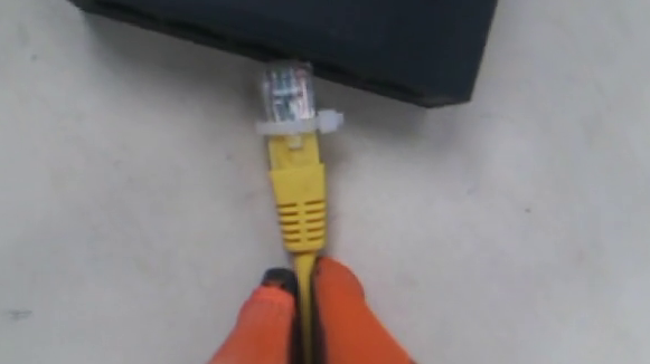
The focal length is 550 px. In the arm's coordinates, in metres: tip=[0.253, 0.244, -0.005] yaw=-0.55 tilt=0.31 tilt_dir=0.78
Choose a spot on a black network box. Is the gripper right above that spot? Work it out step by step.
Black network box: pixel (384, 1)
Going straight down, the gripper lands at: (303, 309)
Offset right in the image ≈ 0.011 m
Offset up in the image ≈ 0.064 m
Image right, in the arm's axes = (cos(yaw), sin(yaw)) = (cos(-0.55), sin(-0.55)) = (0.853, -0.523)
Image up, in the arm's axes = (-sin(yaw), cos(yaw)) = (0.523, 0.853)
Move = offset right × image right + offset up × image up = 0.011 × (0.853, -0.523) + 0.064 × (0.523, 0.853) = (0.043, 0.049) m
New position = tip + move = (0.253, 0.244) + (0.043, 0.049) = (0.296, 0.293) m
Distance to move = √(0.043² + 0.049²) = 0.065 m
Lined up (within 0.02 m)? 0.065 ≥ 0.02, so no
